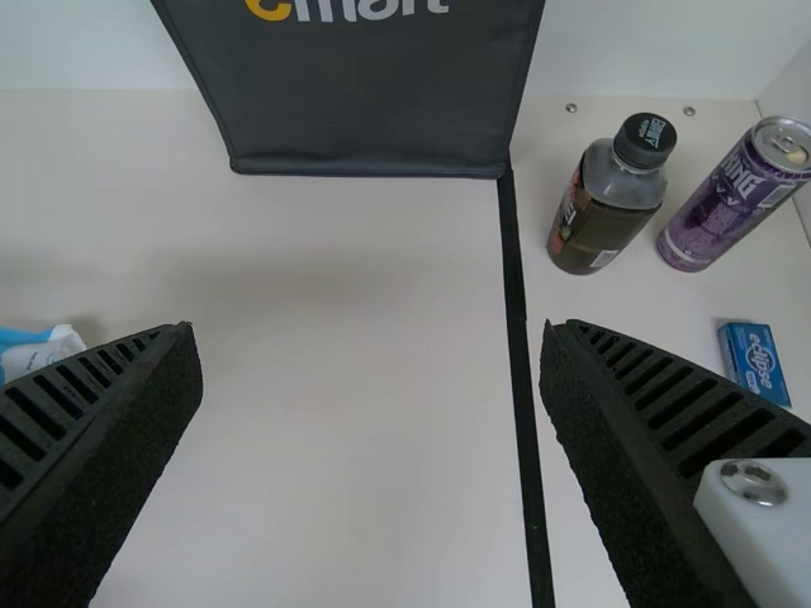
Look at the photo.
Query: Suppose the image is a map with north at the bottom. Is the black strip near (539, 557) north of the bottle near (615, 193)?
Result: yes
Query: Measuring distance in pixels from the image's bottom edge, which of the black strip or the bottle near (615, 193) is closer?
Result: the black strip
